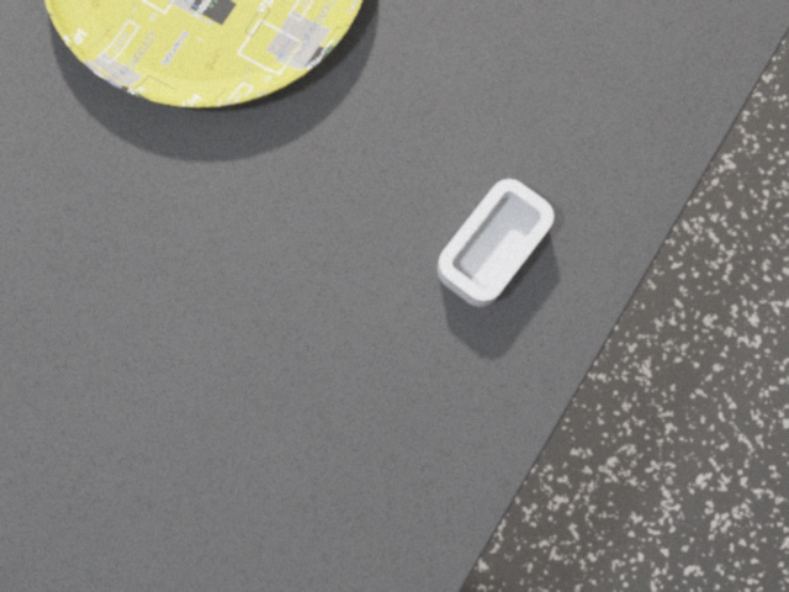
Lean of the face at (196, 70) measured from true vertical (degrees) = 90
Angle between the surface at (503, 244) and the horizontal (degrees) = 0
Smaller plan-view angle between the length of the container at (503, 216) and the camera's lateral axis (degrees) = 52
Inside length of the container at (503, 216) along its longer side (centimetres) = 7
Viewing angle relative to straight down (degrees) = 11
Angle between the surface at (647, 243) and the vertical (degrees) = 90
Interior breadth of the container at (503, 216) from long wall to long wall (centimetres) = 3
